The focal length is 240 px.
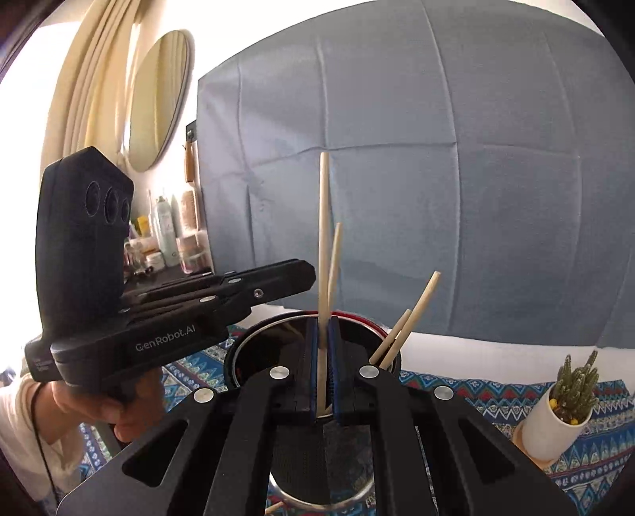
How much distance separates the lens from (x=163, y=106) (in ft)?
1.854

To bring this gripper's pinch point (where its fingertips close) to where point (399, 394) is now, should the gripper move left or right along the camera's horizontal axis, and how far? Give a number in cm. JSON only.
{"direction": "right", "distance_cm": 2.5}

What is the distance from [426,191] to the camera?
1.022 feet

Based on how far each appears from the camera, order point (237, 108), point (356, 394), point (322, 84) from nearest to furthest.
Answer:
point (356, 394) < point (322, 84) < point (237, 108)

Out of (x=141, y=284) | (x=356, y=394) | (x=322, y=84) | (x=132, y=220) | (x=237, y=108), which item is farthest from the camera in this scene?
(x=132, y=220)

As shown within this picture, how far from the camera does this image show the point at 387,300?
397mm

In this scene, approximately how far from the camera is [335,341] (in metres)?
0.098

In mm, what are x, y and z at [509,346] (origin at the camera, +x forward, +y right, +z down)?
(298, 324, 137)

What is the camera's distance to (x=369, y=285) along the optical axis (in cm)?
40.6

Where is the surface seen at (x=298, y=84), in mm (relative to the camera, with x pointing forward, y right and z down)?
(353, -32, -324)

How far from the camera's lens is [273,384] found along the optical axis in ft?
0.232

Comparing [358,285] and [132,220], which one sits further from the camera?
[132,220]

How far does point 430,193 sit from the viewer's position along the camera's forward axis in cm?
30.9

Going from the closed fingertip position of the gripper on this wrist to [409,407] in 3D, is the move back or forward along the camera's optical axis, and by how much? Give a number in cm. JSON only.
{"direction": "back", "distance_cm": 7.0}

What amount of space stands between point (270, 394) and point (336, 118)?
39.3 centimetres

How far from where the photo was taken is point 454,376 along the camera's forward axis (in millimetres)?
293

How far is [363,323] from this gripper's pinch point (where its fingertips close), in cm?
5.2

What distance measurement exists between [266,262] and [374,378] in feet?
1.508

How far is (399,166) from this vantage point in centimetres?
32.1

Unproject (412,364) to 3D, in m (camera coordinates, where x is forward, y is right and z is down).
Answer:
(0.350, 0.155, 0.162)

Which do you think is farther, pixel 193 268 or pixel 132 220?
pixel 132 220

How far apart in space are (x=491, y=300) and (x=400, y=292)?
154 millimetres

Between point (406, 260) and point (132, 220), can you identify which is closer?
point (406, 260)

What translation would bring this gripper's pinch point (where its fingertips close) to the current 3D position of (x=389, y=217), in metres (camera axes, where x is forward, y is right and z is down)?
(0.223, 0.108, -0.107)

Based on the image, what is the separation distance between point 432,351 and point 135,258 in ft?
3.007

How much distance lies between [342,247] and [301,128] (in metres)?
0.222

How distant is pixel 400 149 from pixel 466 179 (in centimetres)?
10.5
